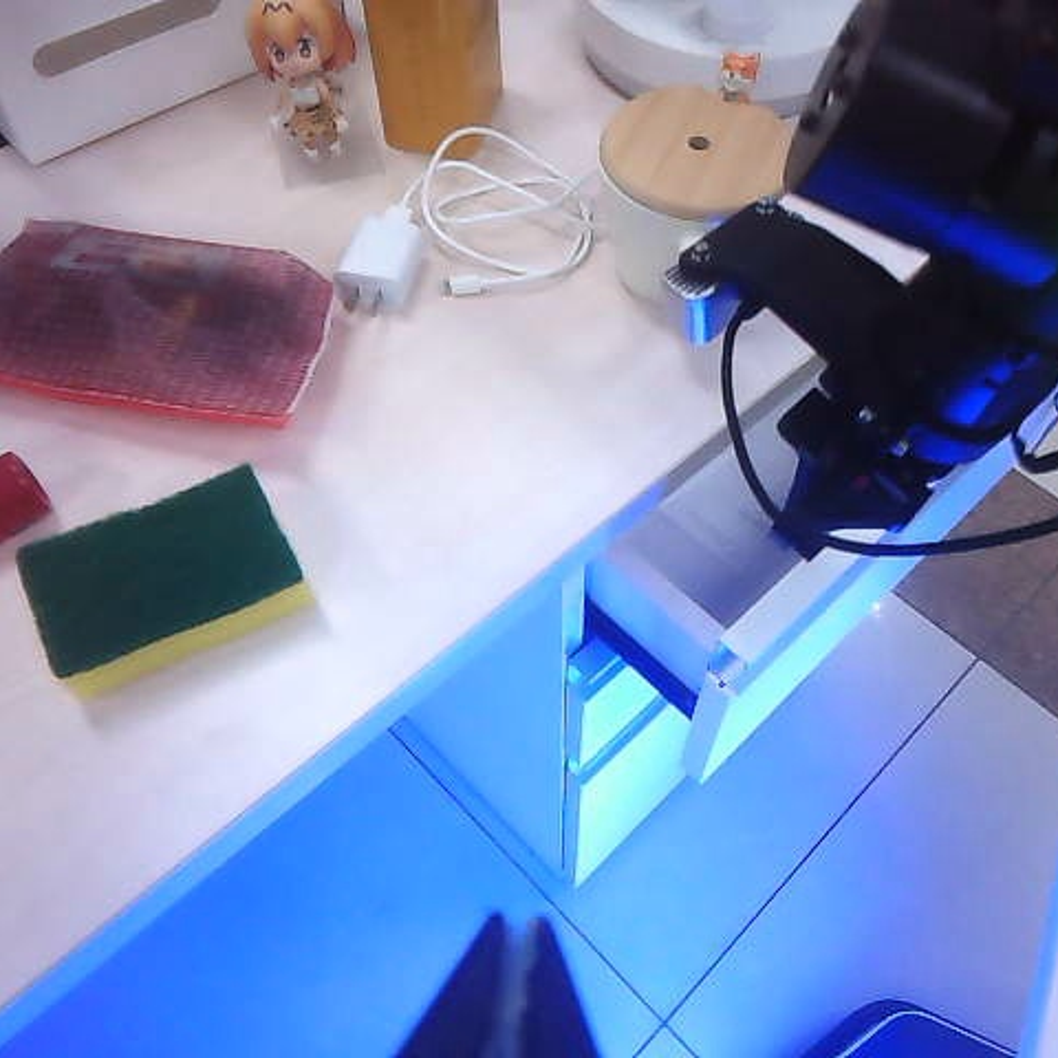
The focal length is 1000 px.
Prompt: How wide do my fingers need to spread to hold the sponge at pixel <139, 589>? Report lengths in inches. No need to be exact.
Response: 3 inches

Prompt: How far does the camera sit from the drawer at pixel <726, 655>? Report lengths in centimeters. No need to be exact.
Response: 50 centimeters

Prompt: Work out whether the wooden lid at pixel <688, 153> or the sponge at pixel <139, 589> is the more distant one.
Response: the wooden lid

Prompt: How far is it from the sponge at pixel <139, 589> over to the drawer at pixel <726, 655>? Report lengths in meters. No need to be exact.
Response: 0.27 meters

